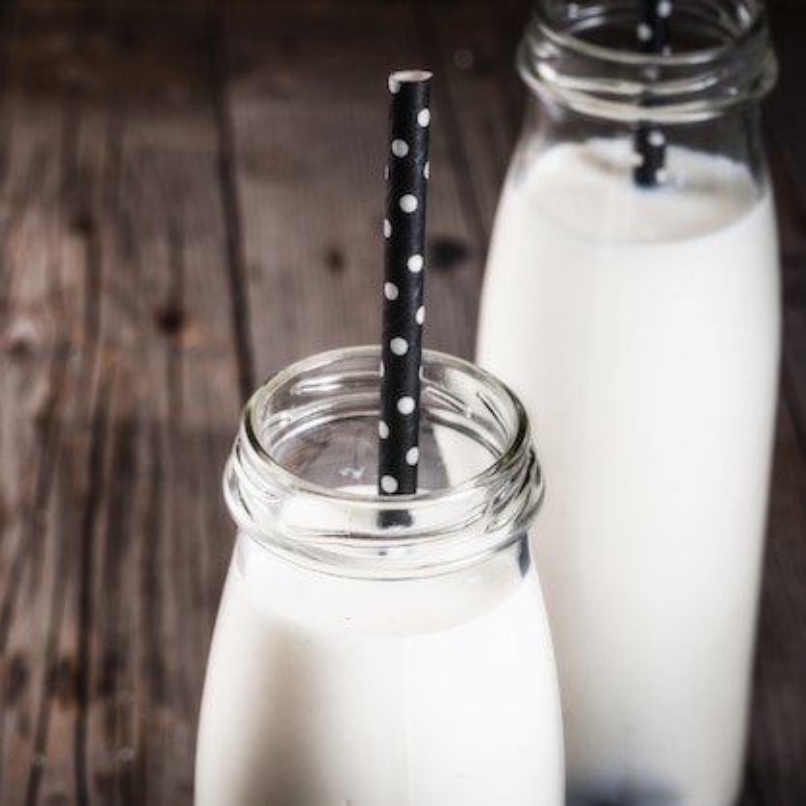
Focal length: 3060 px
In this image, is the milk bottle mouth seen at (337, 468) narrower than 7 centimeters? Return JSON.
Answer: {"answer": true}
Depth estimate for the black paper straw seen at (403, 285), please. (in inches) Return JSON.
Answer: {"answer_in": 18.9}
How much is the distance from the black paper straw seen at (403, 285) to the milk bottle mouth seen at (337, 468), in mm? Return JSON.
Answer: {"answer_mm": 61}
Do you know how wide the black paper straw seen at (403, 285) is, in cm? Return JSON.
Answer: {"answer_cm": 0.6}
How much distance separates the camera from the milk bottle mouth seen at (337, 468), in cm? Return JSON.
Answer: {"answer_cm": 53.2}
